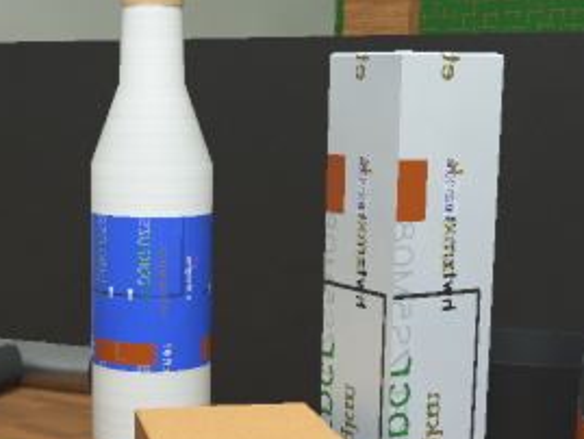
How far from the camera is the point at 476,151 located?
0.446 meters

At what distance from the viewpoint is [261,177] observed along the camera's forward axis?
1119mm

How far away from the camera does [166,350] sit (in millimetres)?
622

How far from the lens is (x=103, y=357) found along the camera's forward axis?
630 mm
